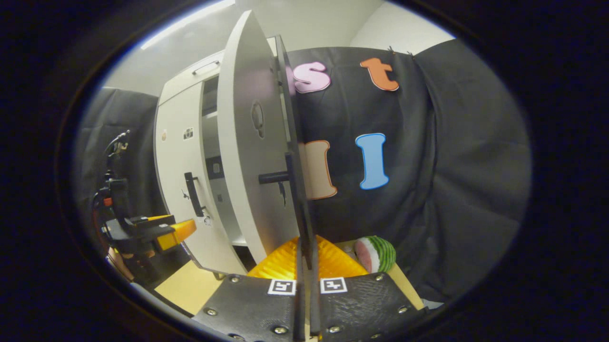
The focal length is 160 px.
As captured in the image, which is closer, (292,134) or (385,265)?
(292,134)

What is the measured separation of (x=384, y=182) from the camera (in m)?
0.69

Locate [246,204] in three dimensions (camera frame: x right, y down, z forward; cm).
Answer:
(-4.4, 2.5, 10.6)

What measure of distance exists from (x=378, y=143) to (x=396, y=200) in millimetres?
359

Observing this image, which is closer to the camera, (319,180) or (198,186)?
(198,186)

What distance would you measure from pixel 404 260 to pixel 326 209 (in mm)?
891

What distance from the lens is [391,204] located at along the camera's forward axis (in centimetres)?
71.5

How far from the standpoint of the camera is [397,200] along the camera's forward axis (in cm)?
70.1

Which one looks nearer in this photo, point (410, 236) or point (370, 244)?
point (370, 244)

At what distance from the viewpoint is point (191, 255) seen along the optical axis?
1.376 ft

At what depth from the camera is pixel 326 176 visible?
69.5 centimetres

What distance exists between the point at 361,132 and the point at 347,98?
20.2 cm

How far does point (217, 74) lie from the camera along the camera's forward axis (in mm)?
306

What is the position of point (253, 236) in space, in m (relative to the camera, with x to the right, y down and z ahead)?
(-0.042, 0.057, 0.110)

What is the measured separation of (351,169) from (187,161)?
0.67 m

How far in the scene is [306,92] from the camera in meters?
0.61

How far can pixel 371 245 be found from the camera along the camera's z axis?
22.48 inches

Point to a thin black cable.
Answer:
(113, 146)
